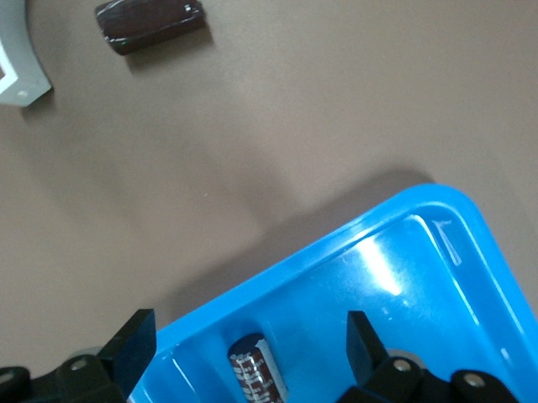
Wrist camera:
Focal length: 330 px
how far ahead along the gripper direction is the small brown cylindrical electrolytic capacitor @ (250, 358) 0.05 m
vertical offset of the white curved bracket from the tool axis in the end effector's frame? 0.14 m up
In this picture, the white curved bracket is left of the gripper or right? left
0.04 m forward along the gripper axis — would that still leave it short of the white curved bracket? yes
To center the small brown cylindrical electrolytic capacitor @ (250, 358) on the gripper's axis, what sideways and vertical motion is required? 0.00 m left, 0.05 m down
